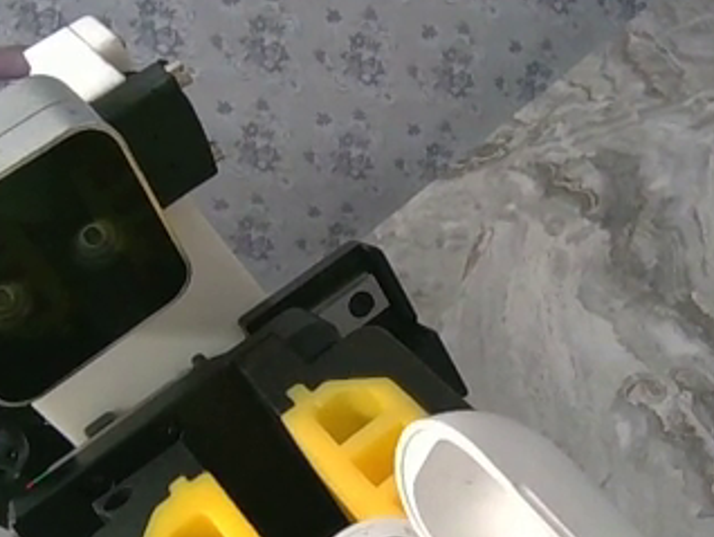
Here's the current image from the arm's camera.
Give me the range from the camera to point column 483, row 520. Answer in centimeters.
about 10.2 cm
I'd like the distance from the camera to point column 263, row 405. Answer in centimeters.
about 17.0 cm
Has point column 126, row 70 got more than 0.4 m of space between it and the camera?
nope
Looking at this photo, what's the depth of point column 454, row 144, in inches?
about 32.5 in
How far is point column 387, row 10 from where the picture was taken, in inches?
about 29.4 in
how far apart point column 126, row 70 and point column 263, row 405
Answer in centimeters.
about 6.8 cm
